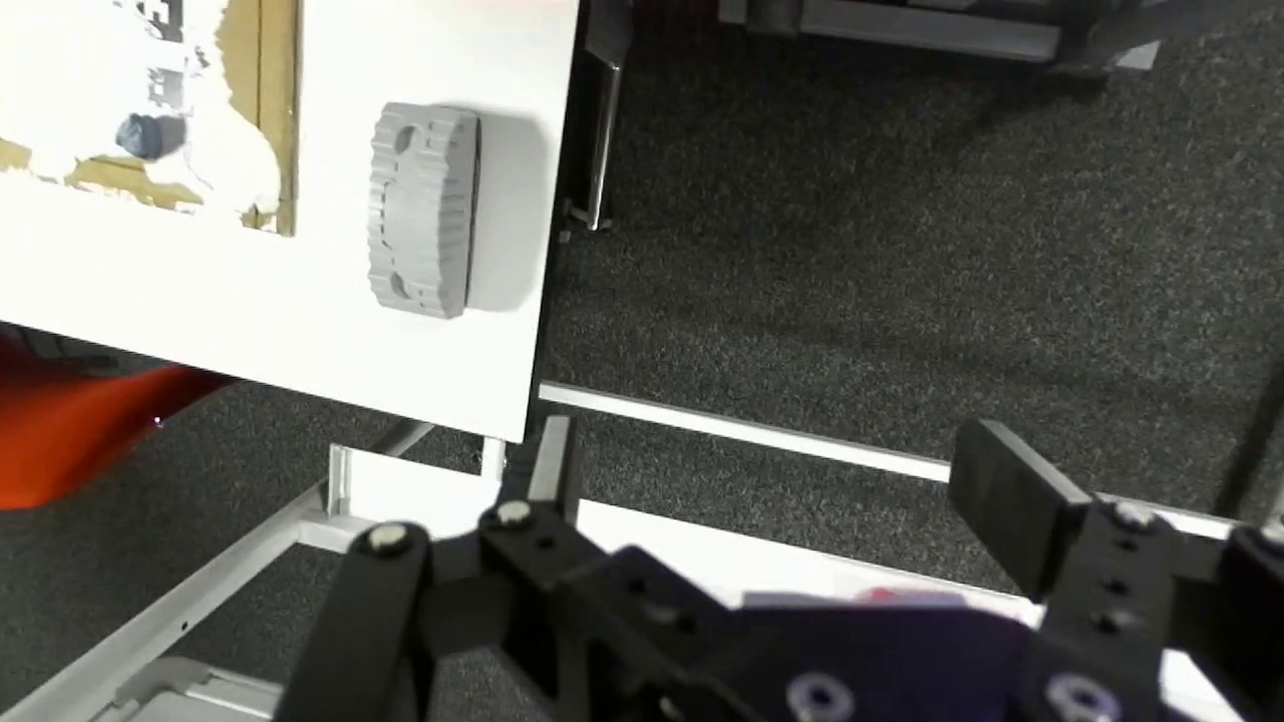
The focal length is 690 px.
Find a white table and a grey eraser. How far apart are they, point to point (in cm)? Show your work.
White table: at (302, 301), depth ≈ 52.7 cm
Grey eraser: at (420, 211), depth ≈ 43.1 cm
Gap in the image plane ≈ 13.0 cm
Depth gap = 52.7 - 43.1 = 9.6 cm
Straight-line distance = √(gap in the image plane² + depth gap²) = √(13.0² + 9.6²) = 16.2 cm
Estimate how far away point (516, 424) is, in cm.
52.4
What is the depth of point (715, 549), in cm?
60.1
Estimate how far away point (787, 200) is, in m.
1.16
